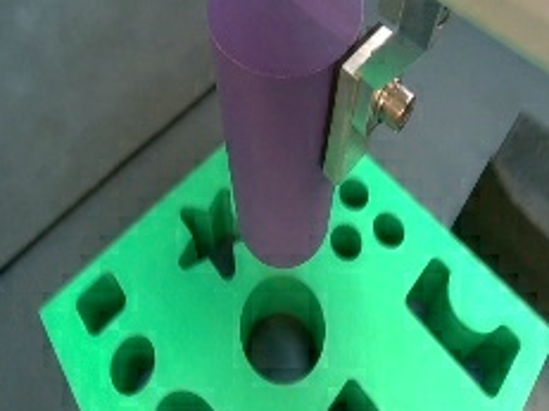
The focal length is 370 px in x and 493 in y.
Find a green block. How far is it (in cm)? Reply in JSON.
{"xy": [433, 362], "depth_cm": 21.8}
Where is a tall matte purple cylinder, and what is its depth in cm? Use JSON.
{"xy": [281, 17], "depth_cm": 11.2}
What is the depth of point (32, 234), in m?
0.309
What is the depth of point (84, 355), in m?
0.223
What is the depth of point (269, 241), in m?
0.164
